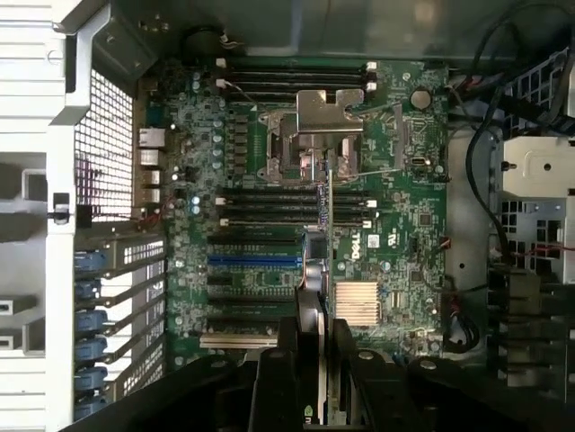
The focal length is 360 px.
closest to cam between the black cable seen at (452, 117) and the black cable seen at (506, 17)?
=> The black cable seen at (506, 17)
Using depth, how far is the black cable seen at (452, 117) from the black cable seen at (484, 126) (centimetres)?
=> 5.6 centimetres
